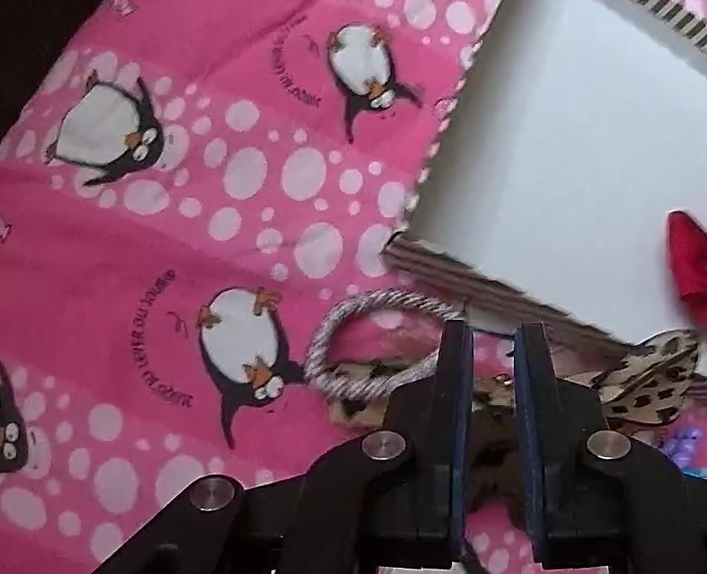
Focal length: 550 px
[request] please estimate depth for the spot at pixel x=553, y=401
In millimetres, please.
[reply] 88 millimetres
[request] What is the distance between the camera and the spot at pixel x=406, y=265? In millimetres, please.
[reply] 222 millimetres
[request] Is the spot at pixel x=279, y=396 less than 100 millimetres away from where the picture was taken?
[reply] No
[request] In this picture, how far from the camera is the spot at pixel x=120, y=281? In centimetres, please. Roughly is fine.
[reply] 21 centimetres
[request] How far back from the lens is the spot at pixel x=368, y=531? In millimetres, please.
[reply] 70 millimetres
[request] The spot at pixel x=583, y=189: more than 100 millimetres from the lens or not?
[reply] Yes
